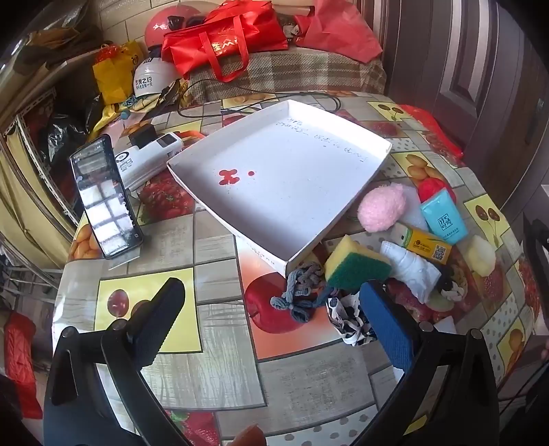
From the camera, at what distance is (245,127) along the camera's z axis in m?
0.378

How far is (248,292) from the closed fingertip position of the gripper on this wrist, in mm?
103

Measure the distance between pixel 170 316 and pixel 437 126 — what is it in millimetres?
991

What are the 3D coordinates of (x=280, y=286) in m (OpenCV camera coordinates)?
(0.009, 0.068, 0.226)

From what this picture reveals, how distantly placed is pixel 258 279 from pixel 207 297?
0.061 meters

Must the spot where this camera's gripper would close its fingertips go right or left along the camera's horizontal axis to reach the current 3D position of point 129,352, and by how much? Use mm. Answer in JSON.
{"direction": "left", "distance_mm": 52}

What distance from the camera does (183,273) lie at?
0.774 ft

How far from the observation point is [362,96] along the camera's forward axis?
54.0cm

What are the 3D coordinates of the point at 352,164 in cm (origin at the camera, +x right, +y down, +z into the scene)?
(13.9, -10.4, 33.7)

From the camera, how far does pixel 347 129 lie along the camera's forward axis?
0.363 metres

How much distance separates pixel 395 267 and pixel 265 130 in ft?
1.145

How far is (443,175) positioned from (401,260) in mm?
292

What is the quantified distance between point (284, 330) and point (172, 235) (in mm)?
191

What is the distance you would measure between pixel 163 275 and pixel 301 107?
1.347ft

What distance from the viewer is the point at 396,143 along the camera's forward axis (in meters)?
0.389

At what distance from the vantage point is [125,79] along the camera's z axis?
53.0cm

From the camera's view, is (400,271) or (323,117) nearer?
(400,271)

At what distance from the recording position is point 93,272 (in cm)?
23.0

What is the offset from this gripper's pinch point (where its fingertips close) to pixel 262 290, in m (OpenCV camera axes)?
(-0.010, 0.037, 0.093)

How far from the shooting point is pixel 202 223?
0.913 feet

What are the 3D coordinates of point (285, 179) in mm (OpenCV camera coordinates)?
(21, -68, 316)

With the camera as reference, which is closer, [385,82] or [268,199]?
[268,199]

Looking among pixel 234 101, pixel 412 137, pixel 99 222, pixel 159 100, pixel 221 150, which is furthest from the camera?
pixel 159 100

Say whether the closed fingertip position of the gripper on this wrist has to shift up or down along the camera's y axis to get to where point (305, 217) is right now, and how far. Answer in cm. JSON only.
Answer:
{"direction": "up", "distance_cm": 4.4}

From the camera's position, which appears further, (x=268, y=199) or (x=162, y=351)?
(x=268, y=199)

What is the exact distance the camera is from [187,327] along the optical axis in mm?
198

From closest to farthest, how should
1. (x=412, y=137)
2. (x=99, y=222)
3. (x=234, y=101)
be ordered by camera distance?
(x=99, y=222), (x=412, y=137), (x=234, y=101)
